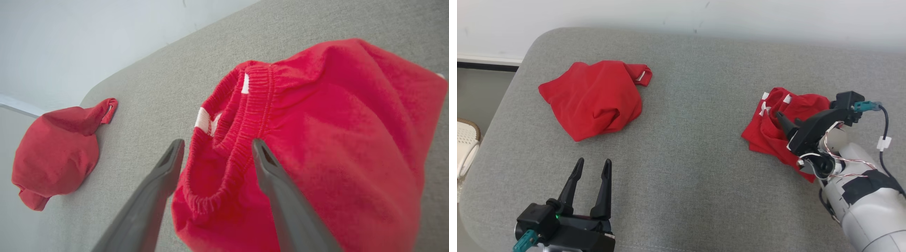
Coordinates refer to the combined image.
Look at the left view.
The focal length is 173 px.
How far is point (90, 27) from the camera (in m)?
0.44
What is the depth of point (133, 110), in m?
0.29
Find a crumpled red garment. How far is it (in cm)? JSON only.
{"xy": [55, 154], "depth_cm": 25.4}
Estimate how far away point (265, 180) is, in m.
0.08
